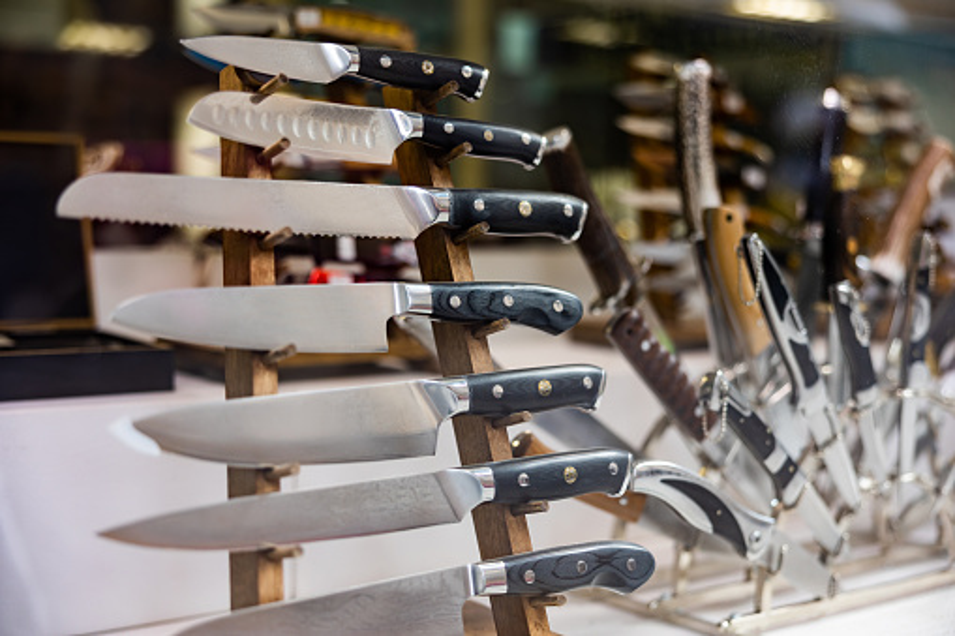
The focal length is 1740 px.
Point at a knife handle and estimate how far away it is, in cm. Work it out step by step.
Pixel: (507, 304)
Edges: (432, 299), (582, 310)
Apparent span = sqrt((582 - 432)^2 + (310 - 299)^2) = 150 px
Real span ≈ 9.9 cm
Distance = focal length * real span / apparent span = 1740 * 9.9 / 150 = 114.8 cm
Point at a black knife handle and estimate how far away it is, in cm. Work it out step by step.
Pixel: (578, 569)
Edges: (507, 575), (655, 563)
Apparent span = sqrt((655 - 507)^2 + (575 - 563)^2) = 148 px
Real span ≈ 9.7 cm
Distance = focal length * real span / apparent span = 1740 * 9.7 / 148 = 114.0 cm
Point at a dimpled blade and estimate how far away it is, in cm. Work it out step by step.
Pixel: (304, 124)
Edges: (192, 109), (406, 137)
Apparent span = sqrt((406 - 192)^2 + (137 - 109)^2) = 216 px
Real span ≈ 14.0 cm
Distance = focal length * real span / apparent span = 1740 * 14.0 / 216 = 112.8 cm
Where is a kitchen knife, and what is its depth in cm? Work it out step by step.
Pixel: (319, 207)
Edges: (60, 196), (586, 214)
Apparent span = sqrt((586 - 60)^2 + (214 - 196)^2) = 526 px
Real span ≈ 34.1 cm
Distance = focal length * real span / apparent span = 1740 * 34.1 / 526 = 112.8 cm
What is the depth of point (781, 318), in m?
1.309
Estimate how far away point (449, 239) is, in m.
1.169
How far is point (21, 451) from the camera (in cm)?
125.5
